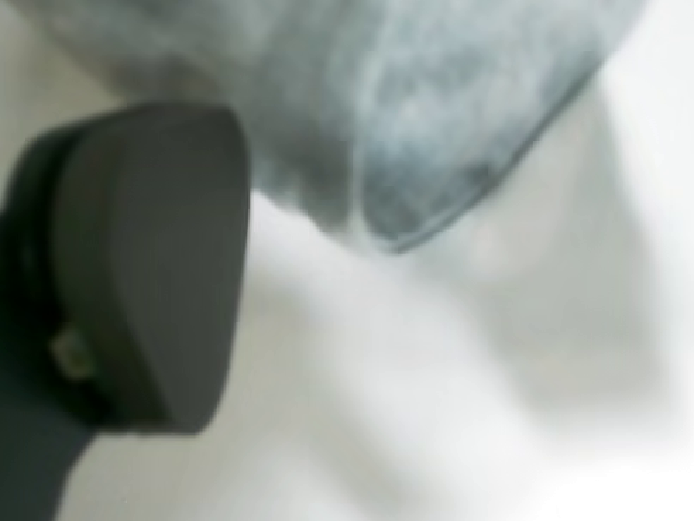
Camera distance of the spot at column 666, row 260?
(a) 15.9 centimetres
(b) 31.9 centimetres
(a) 15.9 centimetres
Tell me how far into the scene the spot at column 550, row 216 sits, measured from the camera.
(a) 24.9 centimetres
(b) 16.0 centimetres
(b) 16.0 centimetres
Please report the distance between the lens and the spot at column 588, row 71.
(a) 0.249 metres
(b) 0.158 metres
(b) 0.158 metres
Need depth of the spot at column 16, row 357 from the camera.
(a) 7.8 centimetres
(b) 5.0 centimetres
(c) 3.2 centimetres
(a) 7.8 centimetres
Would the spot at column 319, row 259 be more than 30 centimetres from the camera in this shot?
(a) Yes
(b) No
(b) No
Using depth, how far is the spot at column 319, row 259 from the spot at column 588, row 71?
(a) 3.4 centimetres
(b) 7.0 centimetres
(b) 7.0 centimetres
